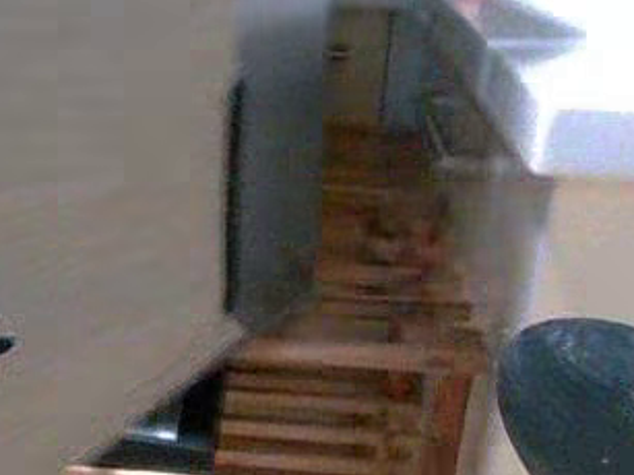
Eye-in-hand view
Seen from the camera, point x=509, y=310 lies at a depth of 44.0 centimeters.
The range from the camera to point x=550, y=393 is 9.6 centimeters.
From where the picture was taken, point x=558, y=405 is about 9.5 centimeters away.
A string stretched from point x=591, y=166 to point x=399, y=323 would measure 16.8 centimeters.
